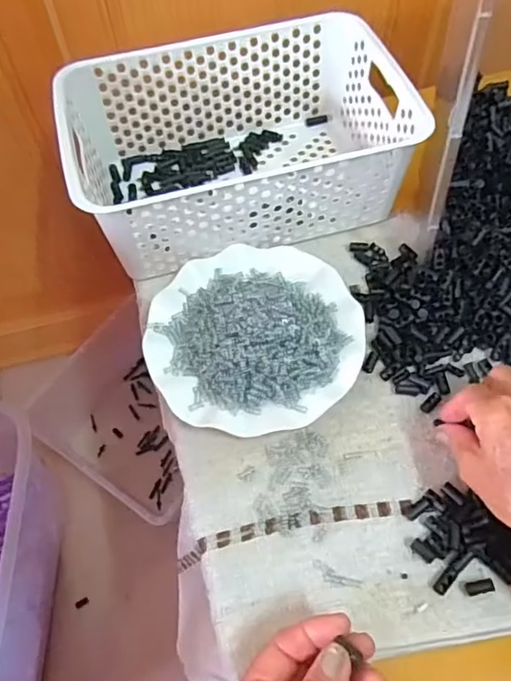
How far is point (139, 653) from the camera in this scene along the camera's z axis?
0.832m

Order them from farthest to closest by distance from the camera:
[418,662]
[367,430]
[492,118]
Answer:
[418,662] > [492,118] > [367,430]

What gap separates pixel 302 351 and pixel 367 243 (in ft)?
0.530

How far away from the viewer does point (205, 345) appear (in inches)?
17.90

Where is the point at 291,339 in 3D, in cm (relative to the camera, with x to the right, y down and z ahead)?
(2.9, -0.1, 44.1)

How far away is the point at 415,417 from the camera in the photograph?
1.462 feet

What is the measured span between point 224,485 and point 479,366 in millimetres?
233

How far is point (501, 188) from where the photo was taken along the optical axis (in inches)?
19.46

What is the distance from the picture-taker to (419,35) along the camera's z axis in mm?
682

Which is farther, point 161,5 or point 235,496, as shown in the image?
point 161,5

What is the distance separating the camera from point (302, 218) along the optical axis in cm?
51.2

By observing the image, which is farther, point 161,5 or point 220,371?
point 161,5

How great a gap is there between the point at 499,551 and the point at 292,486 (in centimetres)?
15.2

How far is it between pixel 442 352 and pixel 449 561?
17.0cm

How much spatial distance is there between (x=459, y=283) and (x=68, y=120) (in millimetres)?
373

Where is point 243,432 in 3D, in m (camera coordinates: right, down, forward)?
(-0.010, 0.073, 0.432)

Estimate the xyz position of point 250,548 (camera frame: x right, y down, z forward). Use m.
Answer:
(-0.004, 0.152, 0.400)

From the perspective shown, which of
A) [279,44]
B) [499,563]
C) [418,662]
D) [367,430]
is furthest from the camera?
[418,662]

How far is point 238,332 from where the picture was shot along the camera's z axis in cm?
44.4

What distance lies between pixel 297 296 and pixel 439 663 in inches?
24.23

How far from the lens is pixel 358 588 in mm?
383

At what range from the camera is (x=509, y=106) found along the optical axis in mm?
502

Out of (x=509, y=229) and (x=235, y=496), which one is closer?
(x=235, y=496)
